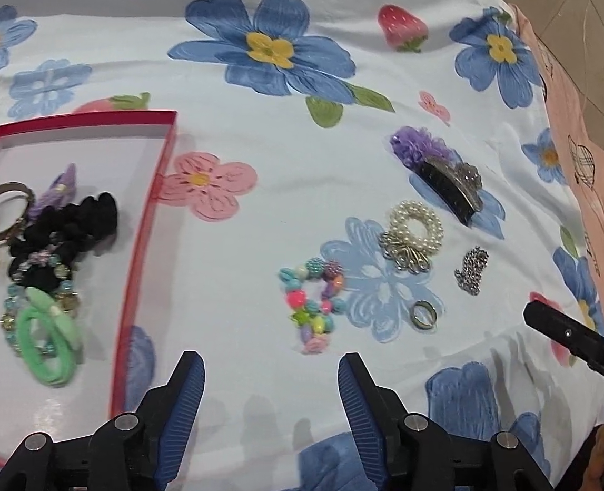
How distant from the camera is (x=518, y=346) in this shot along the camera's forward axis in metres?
0.239

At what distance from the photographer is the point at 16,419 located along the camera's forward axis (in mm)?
106

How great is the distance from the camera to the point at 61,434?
113 mm

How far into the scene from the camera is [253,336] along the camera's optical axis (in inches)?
7.31

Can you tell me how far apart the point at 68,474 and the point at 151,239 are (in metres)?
0.173

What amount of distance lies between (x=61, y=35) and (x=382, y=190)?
459 mm

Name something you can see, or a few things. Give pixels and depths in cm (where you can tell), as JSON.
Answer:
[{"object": "floral bedsheet", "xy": [286, 141], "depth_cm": 30.9}, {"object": "red-rimmed tray", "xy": [151, 184], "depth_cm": 19.6}, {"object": "pearl bracelet", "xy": [415, 234]}, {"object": "purple-and-black hair clip", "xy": [441, 171], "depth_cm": 34.7}, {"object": "pink cloth", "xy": [602, 184]}, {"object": "colourful bead bracelet", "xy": [313, 302]}]

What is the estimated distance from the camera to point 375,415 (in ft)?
0.262

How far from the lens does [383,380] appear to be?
7.54 inches

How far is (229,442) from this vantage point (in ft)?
0.462

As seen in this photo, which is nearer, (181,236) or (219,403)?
(219,403)

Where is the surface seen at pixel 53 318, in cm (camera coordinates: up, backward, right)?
(-3.6, -13.3, -13.2)

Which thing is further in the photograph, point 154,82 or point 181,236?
point 154,82

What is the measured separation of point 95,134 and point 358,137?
0.284 m

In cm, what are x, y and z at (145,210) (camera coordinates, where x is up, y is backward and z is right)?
(2.3, -18.3, -9.5)

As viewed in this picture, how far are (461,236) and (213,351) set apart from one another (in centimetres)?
27.3

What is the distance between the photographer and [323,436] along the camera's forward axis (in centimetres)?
15.7
